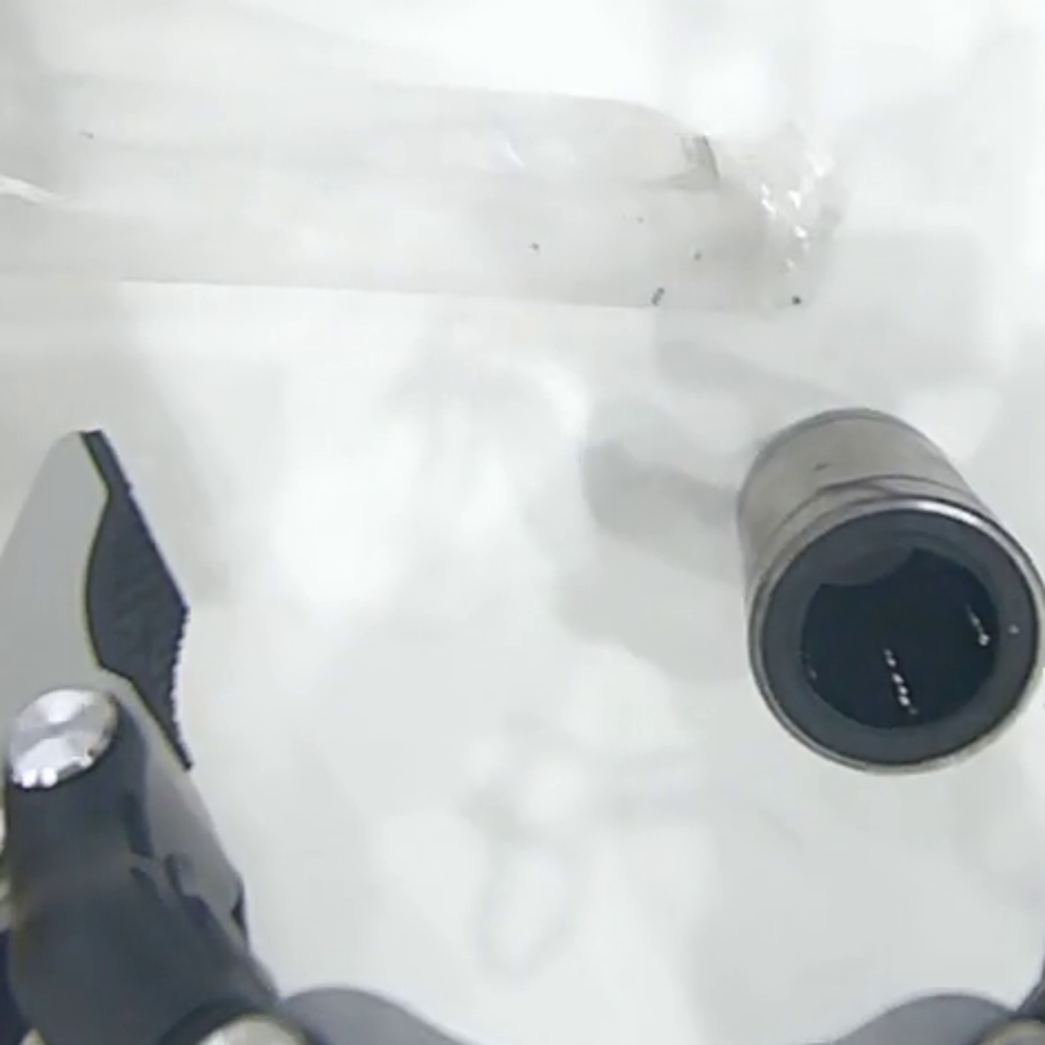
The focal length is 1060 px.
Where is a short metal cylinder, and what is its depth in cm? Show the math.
Position in the image: (895, 617)
Edge pixels: (746, 601), (1036, 576)
Apparent size = sqrt((1036 - 746)^2 + (601 - 576)^2) = 291 px
Real size ≈ 4.9 cm
Distance = focal length * real size / apparent size = 1060 * 4.9 / 291 = 17.8 cm
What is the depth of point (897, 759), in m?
0.18
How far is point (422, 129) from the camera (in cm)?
23.7
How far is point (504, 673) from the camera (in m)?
0.26
